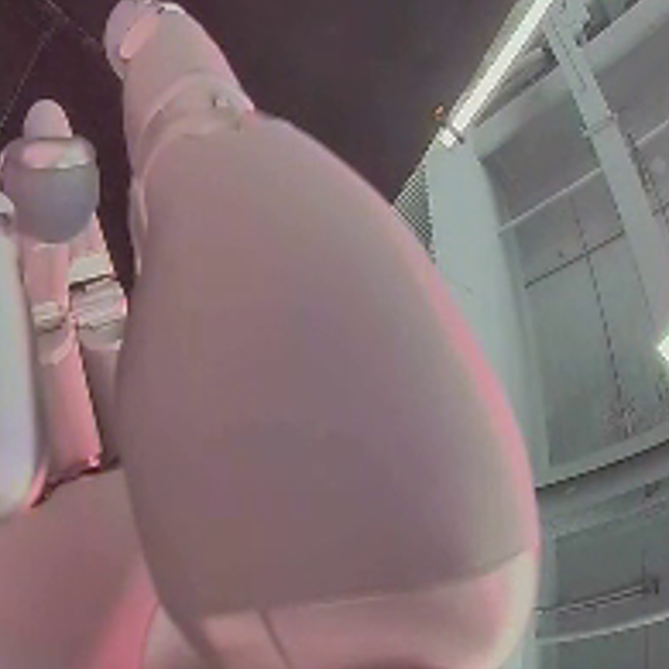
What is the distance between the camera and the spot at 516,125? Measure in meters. 3.069 meters.
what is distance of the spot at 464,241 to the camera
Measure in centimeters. 246.5 centimeters.
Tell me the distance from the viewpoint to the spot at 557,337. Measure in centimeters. 279.8 centimeters.
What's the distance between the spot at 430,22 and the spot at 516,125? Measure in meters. 2.365 meters.
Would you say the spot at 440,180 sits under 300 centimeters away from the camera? Yes.
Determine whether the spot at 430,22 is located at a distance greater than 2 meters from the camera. No.
